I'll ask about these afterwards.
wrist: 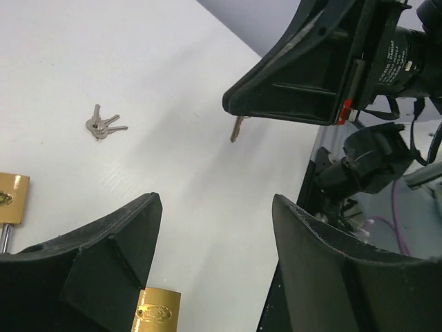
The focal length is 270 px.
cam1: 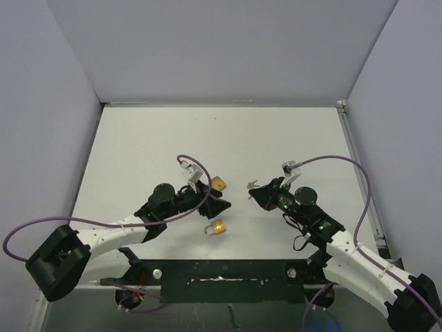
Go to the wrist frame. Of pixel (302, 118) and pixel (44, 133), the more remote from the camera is pixel (44, 133).
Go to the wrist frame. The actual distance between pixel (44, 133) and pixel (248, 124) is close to thirty-one centimetres.
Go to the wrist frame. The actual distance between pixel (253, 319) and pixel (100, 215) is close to twenty centimetres.
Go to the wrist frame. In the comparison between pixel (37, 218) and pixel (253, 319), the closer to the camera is pixel (37, 218).
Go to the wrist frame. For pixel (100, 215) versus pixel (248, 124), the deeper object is pixel (248, 124).
